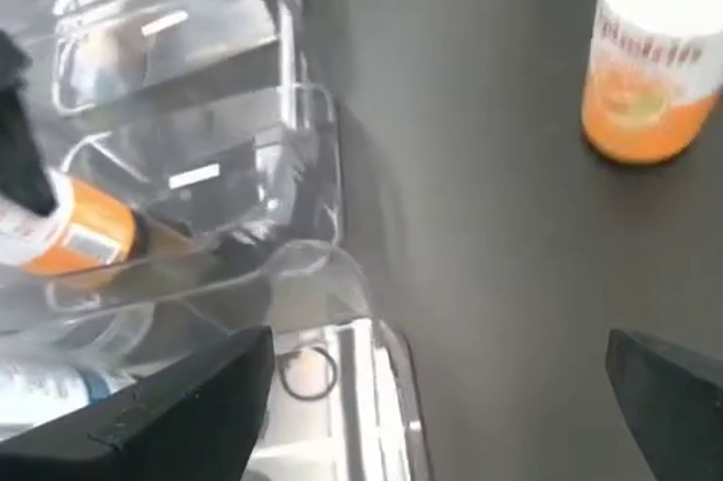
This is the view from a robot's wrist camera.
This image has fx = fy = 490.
forward reach from fingertips to the orange can located at column 72, row 229 = 16.1 centimetres
the orange can located at column 72, row 229 lateral side relative to the gripper = Left
